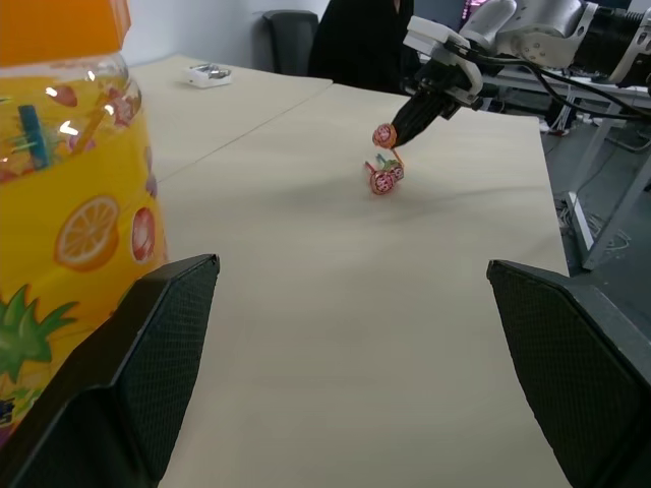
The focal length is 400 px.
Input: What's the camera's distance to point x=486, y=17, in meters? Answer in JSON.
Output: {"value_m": 0.378}
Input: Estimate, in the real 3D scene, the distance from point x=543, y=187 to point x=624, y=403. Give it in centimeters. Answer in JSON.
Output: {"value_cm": 48.9}
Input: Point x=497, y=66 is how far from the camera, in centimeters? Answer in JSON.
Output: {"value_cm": 38.0}
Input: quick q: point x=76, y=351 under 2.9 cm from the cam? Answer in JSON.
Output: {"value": false}
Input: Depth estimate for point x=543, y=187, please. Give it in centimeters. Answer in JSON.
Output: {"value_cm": 48.4}
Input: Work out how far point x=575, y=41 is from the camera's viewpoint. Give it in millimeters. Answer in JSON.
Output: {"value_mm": 353}
